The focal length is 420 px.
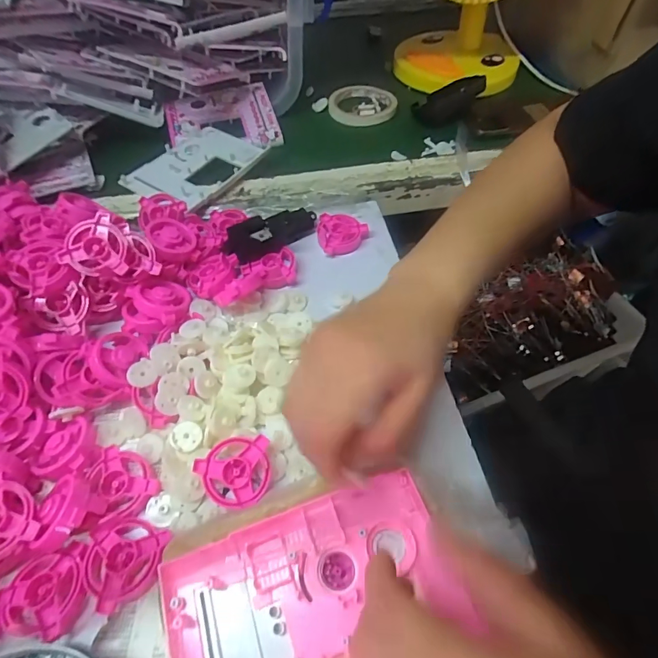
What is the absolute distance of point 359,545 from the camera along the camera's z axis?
0.259 m

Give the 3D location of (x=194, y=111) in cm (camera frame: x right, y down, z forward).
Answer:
(-18.6, -29.9, 57.6)

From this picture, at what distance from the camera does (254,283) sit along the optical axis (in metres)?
0.384

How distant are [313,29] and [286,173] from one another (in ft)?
0.712

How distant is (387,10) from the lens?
83.9 centimetres

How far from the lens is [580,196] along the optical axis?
335mm

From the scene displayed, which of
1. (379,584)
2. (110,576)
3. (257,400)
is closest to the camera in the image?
(379,584)

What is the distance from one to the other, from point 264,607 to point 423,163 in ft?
1.587

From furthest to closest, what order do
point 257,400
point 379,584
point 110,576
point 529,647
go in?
point 257,400, point 110,576, point 379,584, point 529,647

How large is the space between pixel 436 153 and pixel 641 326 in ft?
1.583

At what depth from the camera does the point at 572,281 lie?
0.724m

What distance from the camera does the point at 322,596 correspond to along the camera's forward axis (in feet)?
0.807

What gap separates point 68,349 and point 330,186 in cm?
32.2

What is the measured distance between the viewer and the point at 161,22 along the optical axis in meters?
0.493

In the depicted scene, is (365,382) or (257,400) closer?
(365,382)

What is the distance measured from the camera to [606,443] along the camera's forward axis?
34.7cm

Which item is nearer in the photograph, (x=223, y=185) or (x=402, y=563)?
(x=402, y=563)

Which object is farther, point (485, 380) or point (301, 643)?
point (485, 380)

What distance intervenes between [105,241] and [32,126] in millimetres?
275

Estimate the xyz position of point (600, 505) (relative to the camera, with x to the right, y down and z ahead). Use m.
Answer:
(0.216, 0.140, 0.331)

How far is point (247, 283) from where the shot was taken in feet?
1.249

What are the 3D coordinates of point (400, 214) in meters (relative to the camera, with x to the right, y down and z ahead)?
(0.091, -0.146, 0.532)

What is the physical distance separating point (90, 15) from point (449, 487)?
0.658 m
